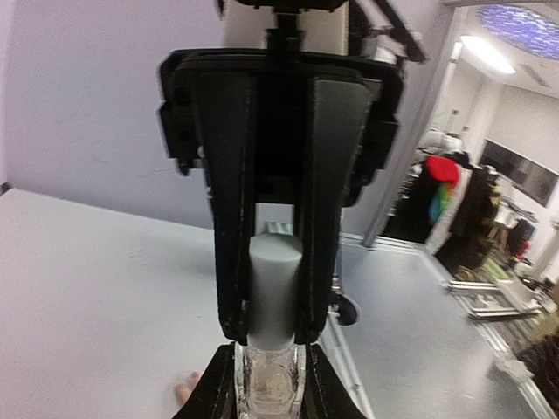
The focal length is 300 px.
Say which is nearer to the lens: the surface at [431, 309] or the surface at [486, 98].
The surface at [431, 309].
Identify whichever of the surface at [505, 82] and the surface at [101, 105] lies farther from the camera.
The surface at [505, 82].
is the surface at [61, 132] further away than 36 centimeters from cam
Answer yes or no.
Yes.
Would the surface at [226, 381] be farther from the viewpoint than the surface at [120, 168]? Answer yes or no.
No.
